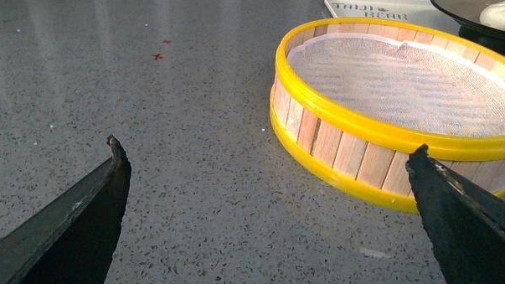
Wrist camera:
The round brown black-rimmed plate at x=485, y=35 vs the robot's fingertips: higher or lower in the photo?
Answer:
Higher.
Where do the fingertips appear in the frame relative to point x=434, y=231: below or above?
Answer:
Above.
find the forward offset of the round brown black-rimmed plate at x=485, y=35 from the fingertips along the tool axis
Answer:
About 31.0 centimeters.
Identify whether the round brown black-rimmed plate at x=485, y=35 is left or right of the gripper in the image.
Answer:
Right.
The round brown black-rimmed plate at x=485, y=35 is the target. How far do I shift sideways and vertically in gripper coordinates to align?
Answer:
Right: 29.8 centimeters, down: 7.3 centimeters.
